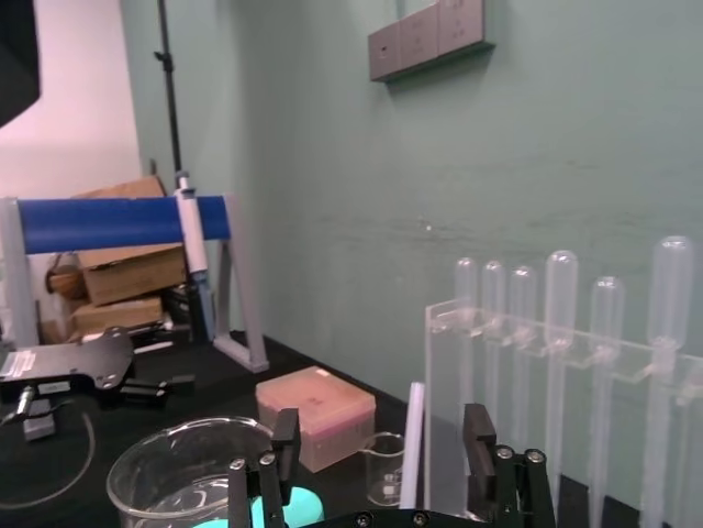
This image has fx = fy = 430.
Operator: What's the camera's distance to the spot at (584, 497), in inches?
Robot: About 14.6 in from the camera.
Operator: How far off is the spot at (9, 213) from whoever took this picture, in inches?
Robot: About 19.7 in.
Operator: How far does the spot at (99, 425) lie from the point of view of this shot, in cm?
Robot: The camera is 52.2 cm from the spot at (99, 425).
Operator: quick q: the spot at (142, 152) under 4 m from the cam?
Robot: Yes
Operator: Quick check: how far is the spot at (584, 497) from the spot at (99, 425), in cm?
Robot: Approximately 53.3 cm.
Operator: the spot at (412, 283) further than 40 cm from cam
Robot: Yes
